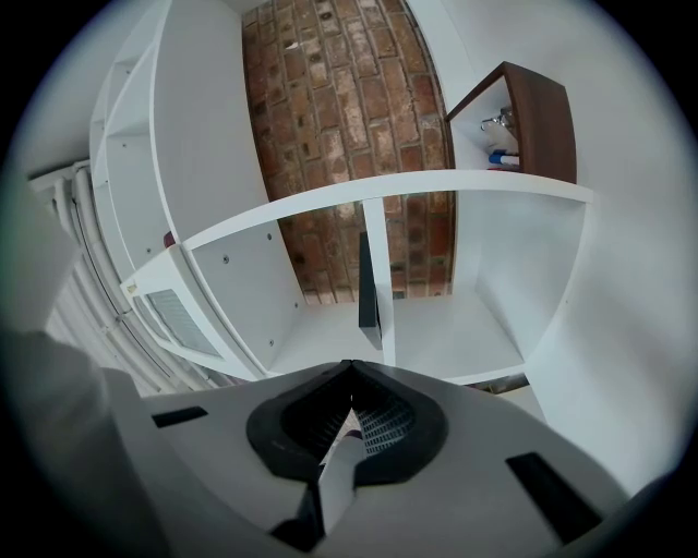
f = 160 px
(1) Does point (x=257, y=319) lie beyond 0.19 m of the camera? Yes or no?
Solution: yes
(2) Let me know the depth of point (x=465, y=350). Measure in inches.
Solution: 9.5 in
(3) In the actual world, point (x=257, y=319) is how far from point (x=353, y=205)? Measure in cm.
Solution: 33.7 cm
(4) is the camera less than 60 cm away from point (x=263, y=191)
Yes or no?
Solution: yes
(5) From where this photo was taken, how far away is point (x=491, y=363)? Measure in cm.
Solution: 20.3 cm
